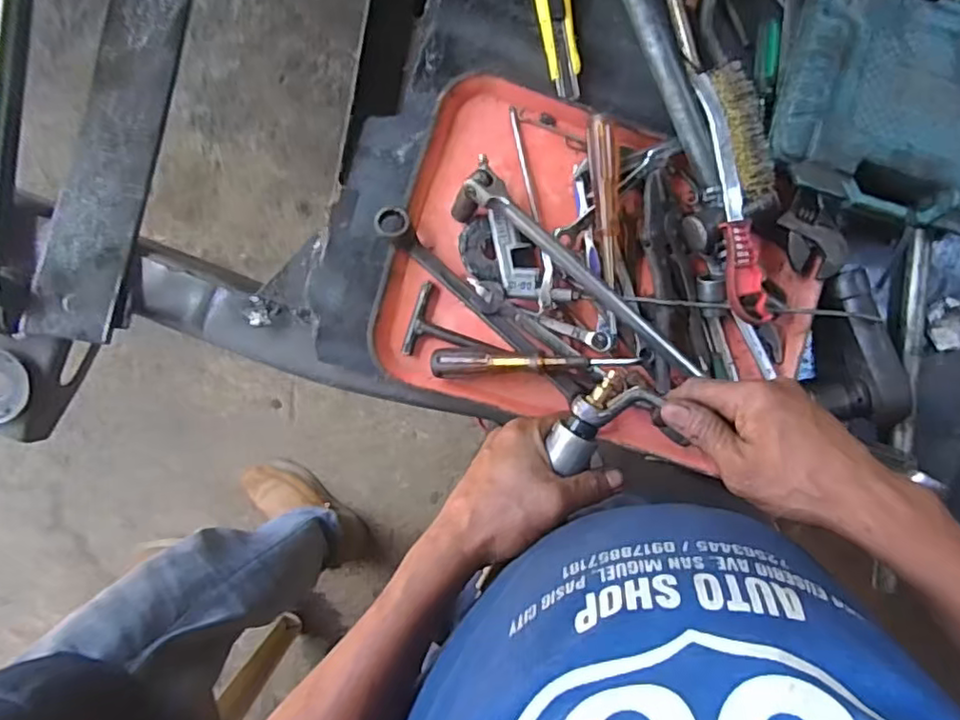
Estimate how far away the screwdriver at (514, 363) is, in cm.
56.6
